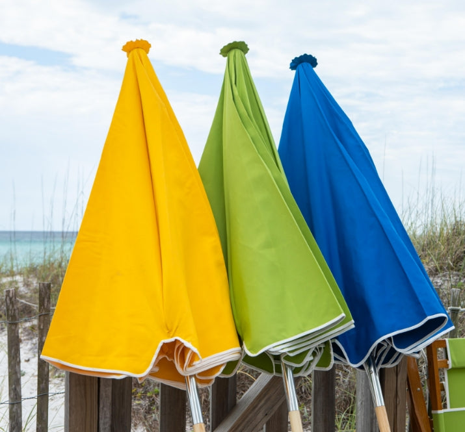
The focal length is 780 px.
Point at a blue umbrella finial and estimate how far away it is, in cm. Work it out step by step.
Location: (303, 60)
Edges: (289, 65), (316, 59)
Size in pixels = √((316 - 289)² + (65 - 59)²) = 28 px
Physical size ≈ 9.4 cm
Distance = focal length × physical size / size in pixels = 780 × 9.4 / 28 = 261.9 cm
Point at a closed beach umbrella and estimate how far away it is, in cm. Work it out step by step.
Location: (146, 256)
Edges: (143, 40), (146, 375)
Size in pixels = √((146 - 143)² + (375 - 40)²) = 335 px
Physical size ≈ 97.7 cm
Distance = focal length × physical size / size in pixels = 780 × 97.7 / 335 = 227.5 cm
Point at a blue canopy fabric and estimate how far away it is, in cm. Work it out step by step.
Location: (356, 228)
Edges: (291, 65), (406, 353)
Size in pixels = √((406 - 291)² + (353 - 65)²) = 310 px
Physical size ≈ 100.3 cm
Distance = focal length × physical size / size in pixels = 780 × 100.3 / 310 = 252.4 cm
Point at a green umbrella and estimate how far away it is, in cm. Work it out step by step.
Location: (266, 237)
Edges: (222, 50), (303, 372)
Size in pixels = √((303 - 222)² + (372 - 50)²) = 332 px
Physical size ≈ 98.9 cm
Distance = focal length × physical size / size in pixels = 780 × 98.9 / 332 = 232.4 cm
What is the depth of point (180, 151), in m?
2.36
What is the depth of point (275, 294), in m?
2.25
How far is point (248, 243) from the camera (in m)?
2.30
